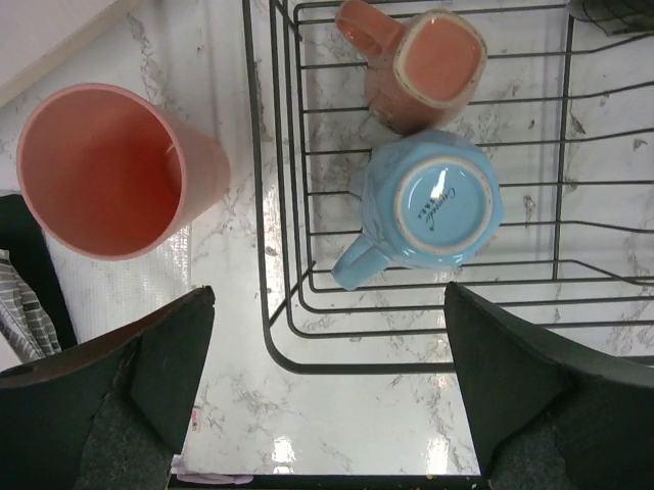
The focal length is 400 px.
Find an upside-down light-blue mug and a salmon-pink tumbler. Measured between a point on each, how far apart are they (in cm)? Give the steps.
Upside-down light-blue mug: pixel (434, 204), depth ≈ 19.3 cm
Salmon-pink tumbler: pixel (112, 168), depth ≈ 26.2 cm
Offset in the image plane ≈ 19.7 cm
Depth offset = 26.2 - 19.3 = 6.9 cm
Straight-line distance = √(offset in the image plane² + depth offset²) = √(19.7² + 6.9²) = 20.9 cm
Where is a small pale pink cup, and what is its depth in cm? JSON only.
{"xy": [424, 66], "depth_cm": 20.0}
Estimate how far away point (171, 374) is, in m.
0.11
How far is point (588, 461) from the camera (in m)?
0.07
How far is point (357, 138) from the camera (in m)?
0.32
